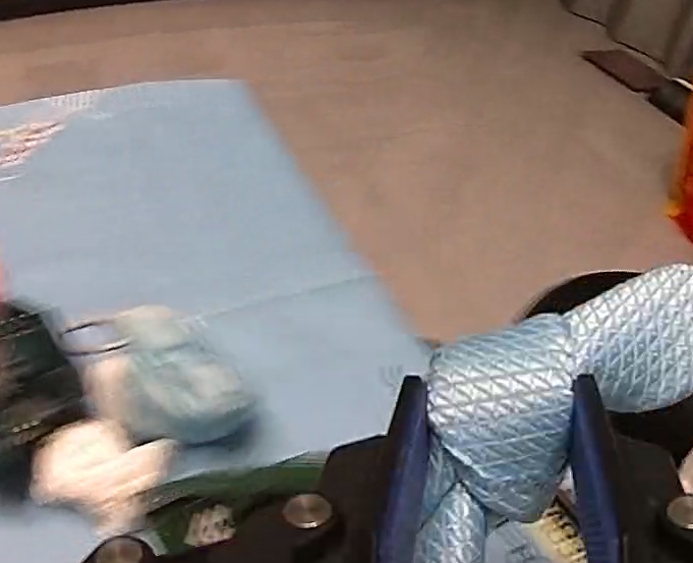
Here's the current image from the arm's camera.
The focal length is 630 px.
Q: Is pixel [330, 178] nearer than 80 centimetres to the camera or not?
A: no
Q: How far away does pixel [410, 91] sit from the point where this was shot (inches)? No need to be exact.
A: 59 inches
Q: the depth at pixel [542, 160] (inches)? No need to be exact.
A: 53 inches
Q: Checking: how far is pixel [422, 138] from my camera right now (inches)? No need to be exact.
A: 52 inches
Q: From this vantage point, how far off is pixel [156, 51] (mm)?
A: 1466 millimetres
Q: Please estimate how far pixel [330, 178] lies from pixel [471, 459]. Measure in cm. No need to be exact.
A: 108 centimetres
